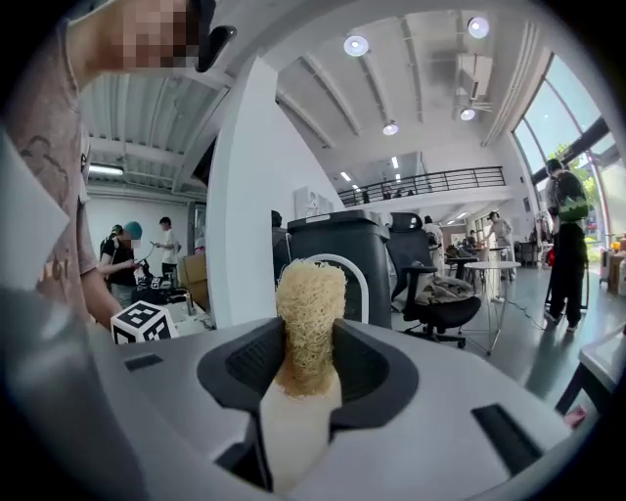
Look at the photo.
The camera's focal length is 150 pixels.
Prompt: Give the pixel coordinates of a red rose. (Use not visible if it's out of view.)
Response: not visible

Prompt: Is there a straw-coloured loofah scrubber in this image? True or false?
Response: True

